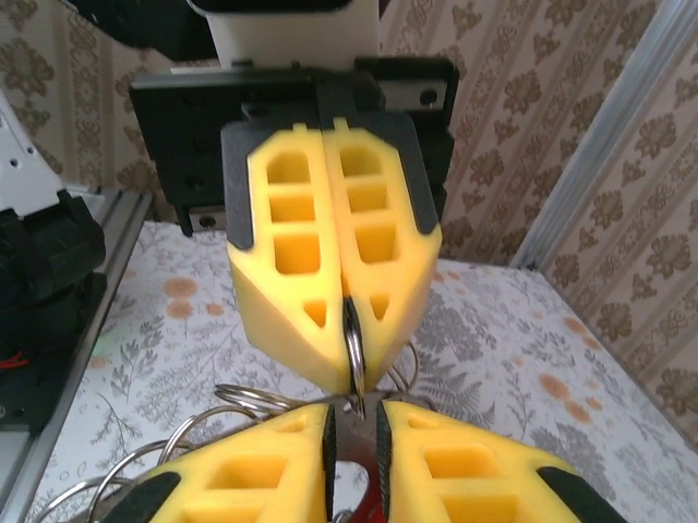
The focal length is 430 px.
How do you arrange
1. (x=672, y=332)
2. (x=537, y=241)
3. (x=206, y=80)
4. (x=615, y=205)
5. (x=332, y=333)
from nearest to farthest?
(x=332, y=333) → (x=206, y=80) → (x=672, y=332) → (x=615, y=205) → (x=537, y=241)

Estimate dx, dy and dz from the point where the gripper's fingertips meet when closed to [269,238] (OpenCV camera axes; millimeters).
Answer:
(-20, -41, 4)

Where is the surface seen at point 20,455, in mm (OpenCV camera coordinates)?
(-256, 151, 325)

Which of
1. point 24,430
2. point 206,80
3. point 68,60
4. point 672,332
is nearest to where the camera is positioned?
point 206,80

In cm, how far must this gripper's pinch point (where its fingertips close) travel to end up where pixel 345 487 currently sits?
32.4

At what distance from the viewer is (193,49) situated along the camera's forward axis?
19.5 cm

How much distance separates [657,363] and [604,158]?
0.36m

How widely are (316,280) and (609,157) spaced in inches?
32.68

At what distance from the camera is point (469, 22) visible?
0.62m

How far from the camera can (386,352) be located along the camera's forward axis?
92 mm

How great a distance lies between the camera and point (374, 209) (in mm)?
110

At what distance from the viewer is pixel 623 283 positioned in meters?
0.70

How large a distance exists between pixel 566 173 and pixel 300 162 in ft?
2.66

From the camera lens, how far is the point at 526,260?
2.927 feet

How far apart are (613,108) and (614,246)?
0.24 metres

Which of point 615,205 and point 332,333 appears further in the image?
point 615,205

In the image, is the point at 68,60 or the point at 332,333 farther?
the point at 68,60

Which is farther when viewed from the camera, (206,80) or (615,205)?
(615,205)

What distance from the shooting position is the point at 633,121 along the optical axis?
0.72m

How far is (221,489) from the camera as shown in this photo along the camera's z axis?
62 millimetres

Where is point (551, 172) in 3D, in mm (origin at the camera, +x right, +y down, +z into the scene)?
(374, -166, 796)

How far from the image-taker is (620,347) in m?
0.69

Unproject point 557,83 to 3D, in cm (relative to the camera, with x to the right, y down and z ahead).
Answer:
(33.9, -29.3, 69.5)

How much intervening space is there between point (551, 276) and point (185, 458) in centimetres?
89.6

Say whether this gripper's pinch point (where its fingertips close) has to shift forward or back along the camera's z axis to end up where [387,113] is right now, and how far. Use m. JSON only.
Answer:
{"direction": "forward", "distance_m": 0.025}

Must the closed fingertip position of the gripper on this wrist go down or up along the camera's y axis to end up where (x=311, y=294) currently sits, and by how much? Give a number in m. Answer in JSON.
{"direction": "up", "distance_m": 0.028}
